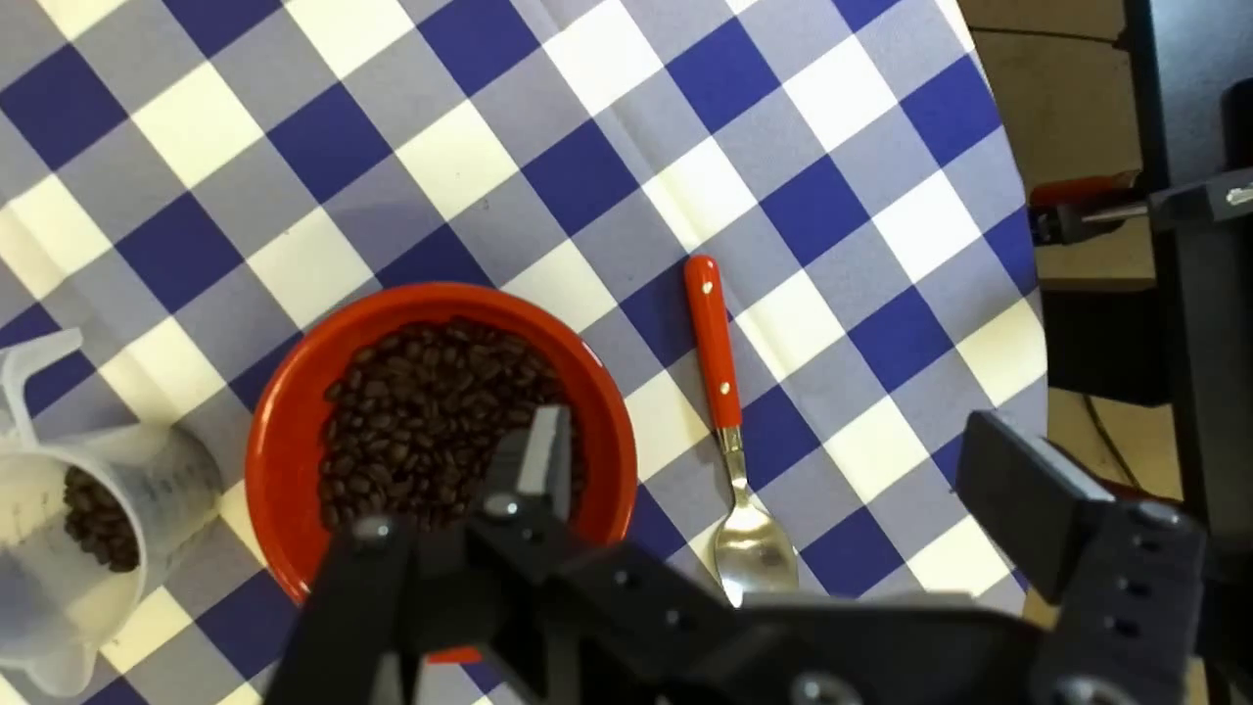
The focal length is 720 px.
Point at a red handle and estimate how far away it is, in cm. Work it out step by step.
Position in the image: (702, 277)
Endpoints: (698, 255), (728, 427)
Size in the image = √((728 - 698)² + (427 - 255)²) = 175 px
Actual size ≈ 8.7 cm
Distance from the camera = focal length × actual size / size in the image = 720 × 8.7 / 175 = 35.8 cm
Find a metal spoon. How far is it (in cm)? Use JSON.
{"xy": [755, 554], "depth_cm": 36.9}
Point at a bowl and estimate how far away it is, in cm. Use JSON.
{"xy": [294, 409], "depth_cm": 29.6}
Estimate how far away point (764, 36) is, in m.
0.356
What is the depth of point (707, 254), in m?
0.361
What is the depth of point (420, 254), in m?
0.348
